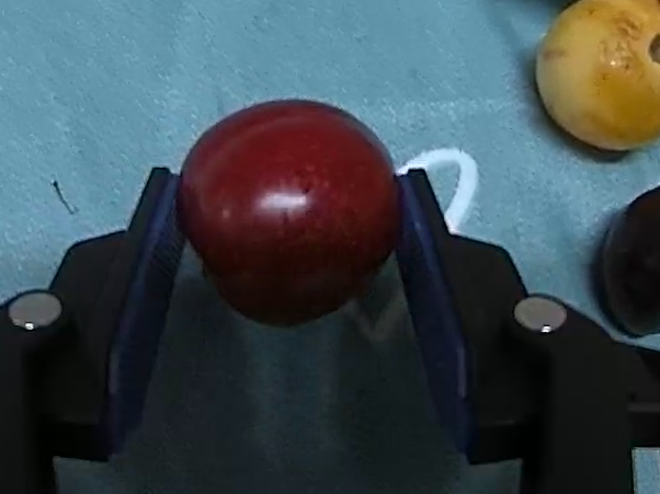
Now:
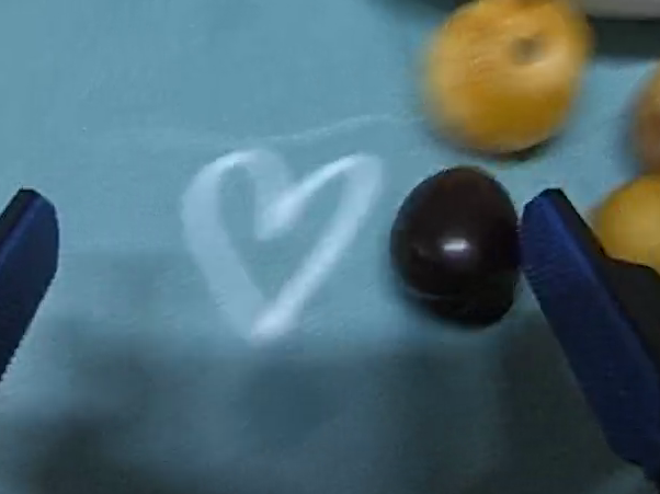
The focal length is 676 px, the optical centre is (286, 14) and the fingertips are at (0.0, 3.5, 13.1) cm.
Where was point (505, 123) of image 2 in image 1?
[639, 121]
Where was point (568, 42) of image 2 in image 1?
out of view
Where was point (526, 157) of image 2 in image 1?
[622, 157]
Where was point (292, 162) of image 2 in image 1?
[393, 144]
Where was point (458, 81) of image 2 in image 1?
[592, 72]
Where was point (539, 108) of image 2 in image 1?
out of view
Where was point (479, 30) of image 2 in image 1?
[623, 22]
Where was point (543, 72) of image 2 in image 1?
out of view
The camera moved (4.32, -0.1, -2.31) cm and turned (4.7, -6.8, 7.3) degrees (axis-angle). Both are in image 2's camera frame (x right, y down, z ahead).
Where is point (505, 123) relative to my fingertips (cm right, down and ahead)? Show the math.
In image 1: (639, 121)
Lens distortion: too large to triangulate
Depth ≈ 14.1 cm
Right of the camera ≈ 4.8 cm
Down from the camera ≈ 2.4 cm
From the fingertips = (right, down, depth) - fingertips = (4.8, 2.4, 14.1) - (0.0, 3.5, 13.1) = (4.8, -1.1, 1.0) cm
Between the fingers? maybe
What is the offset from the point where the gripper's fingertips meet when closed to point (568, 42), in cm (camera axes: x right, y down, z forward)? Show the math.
In image 1: out of view, so can't triangulate
Depth ≈ 14.4 cm
Right of the camera ≈ 6.4 cm
Down from the camera ≈ 0.6 cm
From the fingertips = (right, down, depth) - fingertips = (6.4, 0.6, 14.4) - (0.0, 3.5, 13.1) = (6.4, -2.9, 1.3) cm
Between the fingers? no
